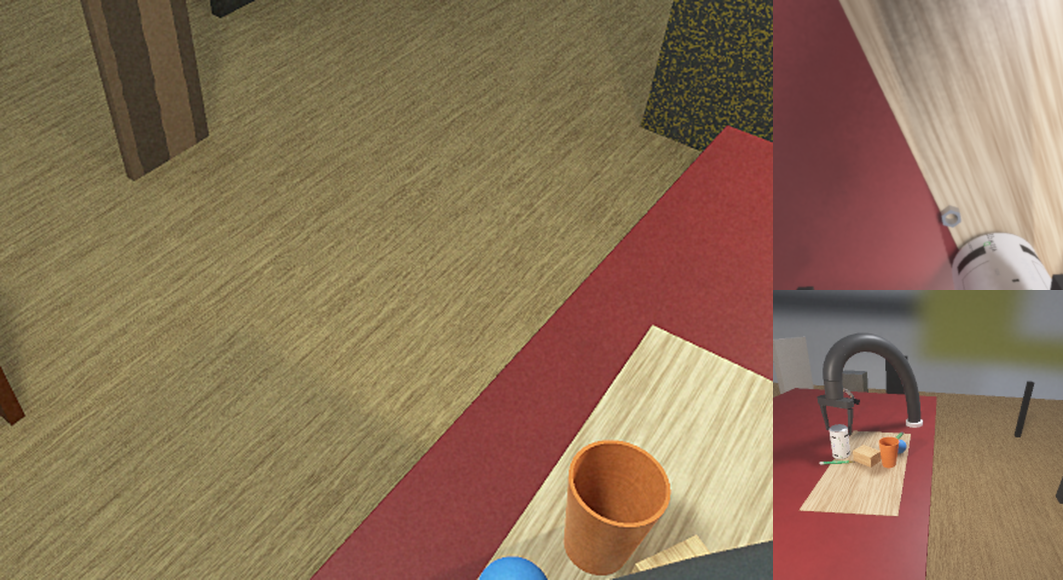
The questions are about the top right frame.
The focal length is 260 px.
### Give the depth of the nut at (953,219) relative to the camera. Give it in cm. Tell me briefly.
Approximately 18.2 centimetres.

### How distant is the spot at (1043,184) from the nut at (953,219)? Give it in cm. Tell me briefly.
Around 6.7 centimetres, point to point.

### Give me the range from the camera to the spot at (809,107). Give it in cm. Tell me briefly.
Estimated at 16.1 centimetres.

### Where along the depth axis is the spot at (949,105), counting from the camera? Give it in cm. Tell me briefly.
15.8 centimetres.

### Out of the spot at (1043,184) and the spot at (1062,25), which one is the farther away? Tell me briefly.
It would be the spot at (1043,184).

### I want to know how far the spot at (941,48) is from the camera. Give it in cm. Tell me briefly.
The depth is 14.8 centimetres.

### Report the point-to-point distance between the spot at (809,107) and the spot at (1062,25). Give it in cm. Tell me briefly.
It comes to 15.3 centimetres.

